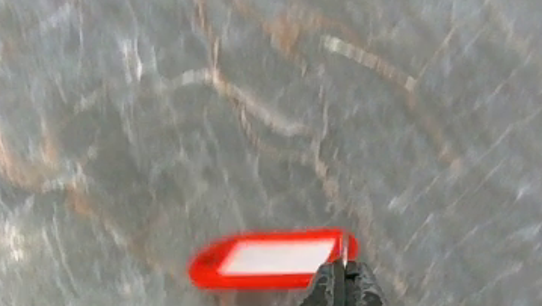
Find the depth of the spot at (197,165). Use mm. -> approx. 194 mm
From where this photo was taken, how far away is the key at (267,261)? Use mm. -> approx. 180 mm
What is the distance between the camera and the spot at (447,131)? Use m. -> approx. 0.205 m
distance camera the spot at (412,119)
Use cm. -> approx. 20.6 cm
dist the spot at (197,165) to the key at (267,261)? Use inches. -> approx. 1.4 in
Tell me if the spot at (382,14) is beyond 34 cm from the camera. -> no
